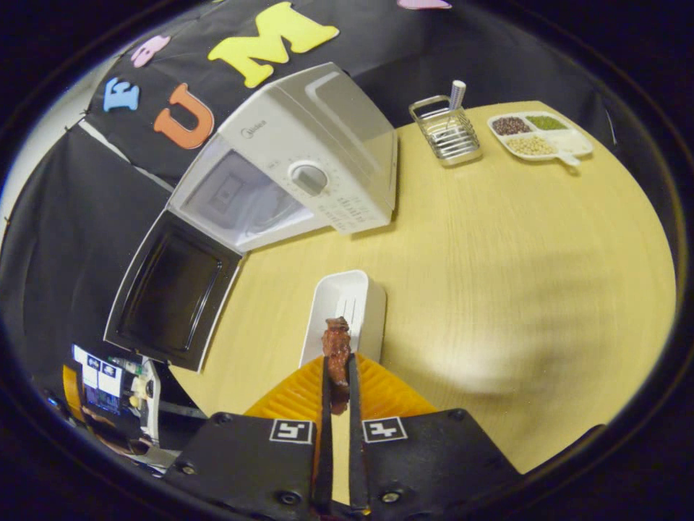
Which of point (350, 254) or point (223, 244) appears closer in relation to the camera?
point (350, 254)

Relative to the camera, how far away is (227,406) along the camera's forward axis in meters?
0.295

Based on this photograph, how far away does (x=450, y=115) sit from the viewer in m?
0.231

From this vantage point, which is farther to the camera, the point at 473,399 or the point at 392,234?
the point at 392,234

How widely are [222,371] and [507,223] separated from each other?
533 millimetres

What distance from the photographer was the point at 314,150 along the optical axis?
199 millimetres

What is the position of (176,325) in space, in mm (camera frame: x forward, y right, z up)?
(384, -371, -160)

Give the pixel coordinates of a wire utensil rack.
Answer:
[447,130]

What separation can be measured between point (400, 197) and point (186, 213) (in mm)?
444

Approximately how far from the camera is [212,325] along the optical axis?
0.444 meters

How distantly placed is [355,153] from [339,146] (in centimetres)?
2.8

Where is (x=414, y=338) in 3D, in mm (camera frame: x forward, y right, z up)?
(206, 67, -85)

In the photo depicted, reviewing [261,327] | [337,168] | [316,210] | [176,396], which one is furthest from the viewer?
[176,396]

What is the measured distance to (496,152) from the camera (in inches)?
9.97

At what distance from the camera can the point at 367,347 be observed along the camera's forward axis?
0.640ft

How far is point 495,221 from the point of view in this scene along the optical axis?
0.214 metres

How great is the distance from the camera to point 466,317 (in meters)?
0.186

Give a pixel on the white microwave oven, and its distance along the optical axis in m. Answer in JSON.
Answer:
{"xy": [306, 163], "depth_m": 0.214}

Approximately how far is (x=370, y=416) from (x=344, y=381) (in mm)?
39

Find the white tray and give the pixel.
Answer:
(343, 311)
